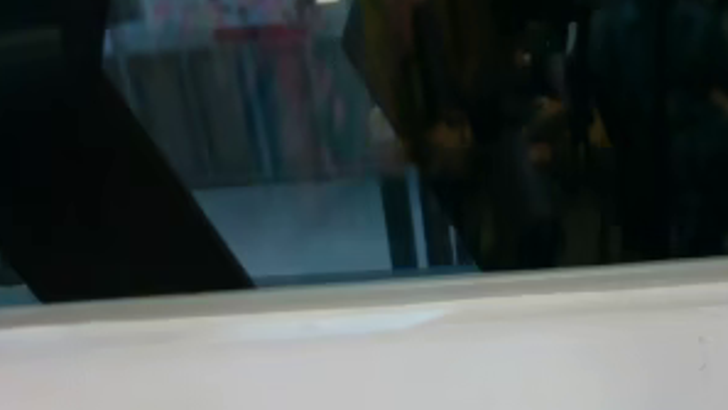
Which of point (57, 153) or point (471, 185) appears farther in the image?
point (57, 153)

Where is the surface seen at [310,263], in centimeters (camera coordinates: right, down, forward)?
(-4.6, 5.5, 75.5)

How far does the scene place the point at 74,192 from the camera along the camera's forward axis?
2.553 ft

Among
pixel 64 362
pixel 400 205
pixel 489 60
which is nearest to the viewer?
pixel 489 60

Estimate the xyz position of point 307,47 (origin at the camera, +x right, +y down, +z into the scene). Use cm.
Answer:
(-4.2, -12.9, 69.7)

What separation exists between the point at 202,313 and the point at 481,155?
11.46 inches

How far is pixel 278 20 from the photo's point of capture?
2.282 ft

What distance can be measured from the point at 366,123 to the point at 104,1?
23.1 centimetres

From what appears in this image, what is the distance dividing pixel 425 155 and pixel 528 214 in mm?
105

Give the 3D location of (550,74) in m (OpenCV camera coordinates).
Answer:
(0.157, -0.109, 0.662)

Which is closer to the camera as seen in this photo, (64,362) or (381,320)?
(381,320)

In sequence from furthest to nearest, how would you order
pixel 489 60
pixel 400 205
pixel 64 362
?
pixel 64 362 > pixel 400 205 > pixel 489 60

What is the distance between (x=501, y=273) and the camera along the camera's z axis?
72.1cm

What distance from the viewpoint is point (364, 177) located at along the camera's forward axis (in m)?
0.721

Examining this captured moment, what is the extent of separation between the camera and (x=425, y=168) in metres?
0.707

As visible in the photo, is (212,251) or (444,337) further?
(212,251)

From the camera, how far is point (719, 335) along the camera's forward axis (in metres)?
0.652

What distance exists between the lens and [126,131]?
2.464 ft

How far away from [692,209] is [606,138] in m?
0.102

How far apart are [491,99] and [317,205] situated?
0.182 m

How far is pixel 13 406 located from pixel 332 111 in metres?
0.420

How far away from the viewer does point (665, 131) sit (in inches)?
25.84

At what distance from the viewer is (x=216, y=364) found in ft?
2.489
